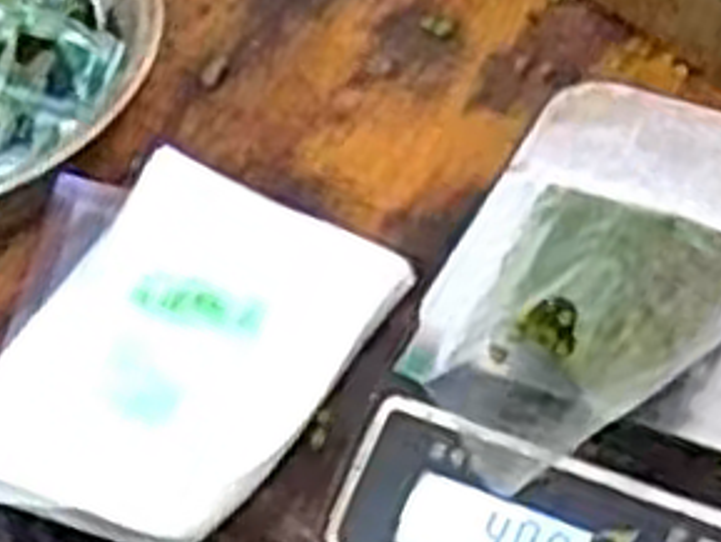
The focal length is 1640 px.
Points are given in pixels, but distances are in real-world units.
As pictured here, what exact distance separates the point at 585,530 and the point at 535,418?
0.051 metres

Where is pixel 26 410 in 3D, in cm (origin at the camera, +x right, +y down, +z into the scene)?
(-11.8, 4.9, 58.2)

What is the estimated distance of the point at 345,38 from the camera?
0.718 meters

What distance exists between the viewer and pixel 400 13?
0.724 m

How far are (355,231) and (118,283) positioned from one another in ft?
0.311

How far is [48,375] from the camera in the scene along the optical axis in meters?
0.590

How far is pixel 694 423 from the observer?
1.679 feet

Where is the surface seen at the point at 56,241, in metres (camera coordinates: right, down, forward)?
(-0.116, -0.011, 0.633)

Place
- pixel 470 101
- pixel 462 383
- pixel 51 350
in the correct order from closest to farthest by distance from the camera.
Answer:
1. pixel 462 383
2. pixel 51 350
3. pixel 470 101

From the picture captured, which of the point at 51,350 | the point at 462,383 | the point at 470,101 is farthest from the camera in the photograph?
the point at 470,101

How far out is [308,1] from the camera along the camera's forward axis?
73.8cm

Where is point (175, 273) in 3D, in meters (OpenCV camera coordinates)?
(-0.069, 0.001, 0.613)

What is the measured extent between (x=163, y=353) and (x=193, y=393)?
0.020 metres

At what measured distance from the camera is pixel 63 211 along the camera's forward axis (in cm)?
63.8

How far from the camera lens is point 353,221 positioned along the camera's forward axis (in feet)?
2.131

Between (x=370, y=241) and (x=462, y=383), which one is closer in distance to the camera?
(x=462, y=383)

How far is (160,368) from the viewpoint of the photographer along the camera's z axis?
23.30 inches

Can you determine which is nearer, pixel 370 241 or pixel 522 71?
pixel 370 241

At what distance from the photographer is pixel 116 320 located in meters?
0.603

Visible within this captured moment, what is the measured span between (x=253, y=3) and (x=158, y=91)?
0.219 ft

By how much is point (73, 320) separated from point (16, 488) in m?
0.075

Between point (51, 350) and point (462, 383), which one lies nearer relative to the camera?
point (462, 383)

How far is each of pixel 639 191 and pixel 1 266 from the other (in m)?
0.254
